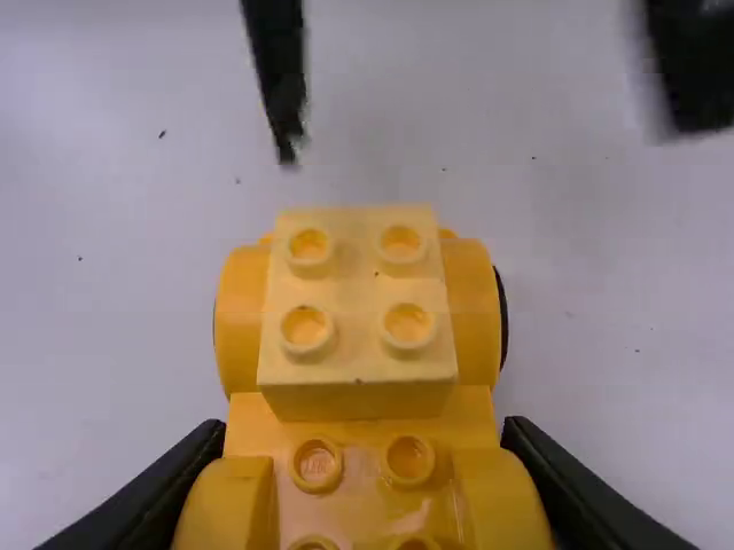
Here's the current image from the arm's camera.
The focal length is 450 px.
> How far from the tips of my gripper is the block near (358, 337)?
3.2 centimetres
